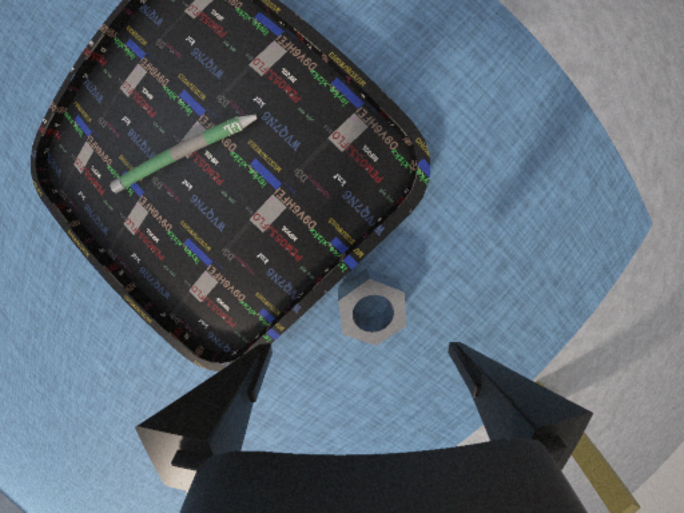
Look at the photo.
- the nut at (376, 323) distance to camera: 0.164m.
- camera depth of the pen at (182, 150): 0.136m.
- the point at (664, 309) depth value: 1.061m.
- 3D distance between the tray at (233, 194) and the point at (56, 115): 0.133m.
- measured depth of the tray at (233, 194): 0.150m.
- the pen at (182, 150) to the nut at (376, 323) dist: 0.132m.
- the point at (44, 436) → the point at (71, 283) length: 0.259m.
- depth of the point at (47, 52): 0.119m.
